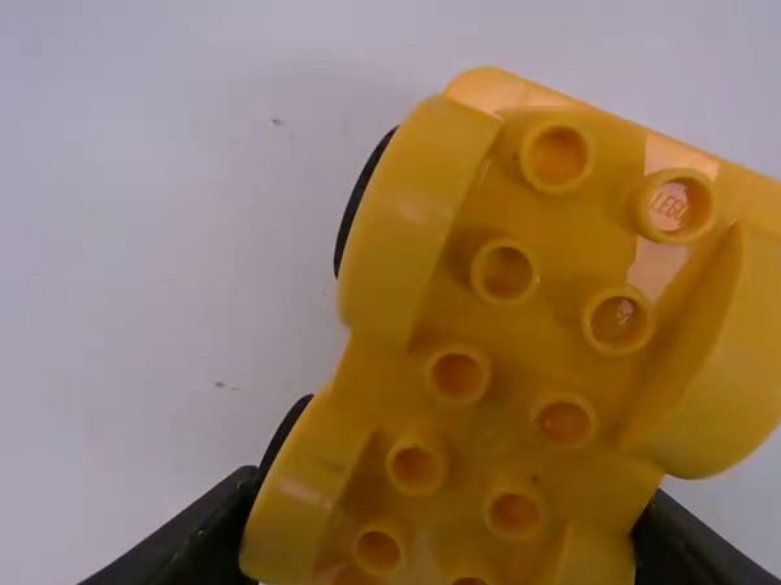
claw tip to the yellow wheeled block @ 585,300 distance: 1.9 in
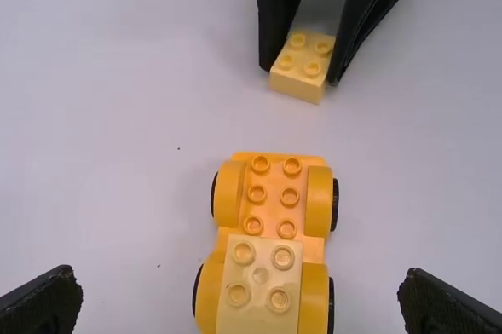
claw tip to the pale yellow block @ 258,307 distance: 1.6 in
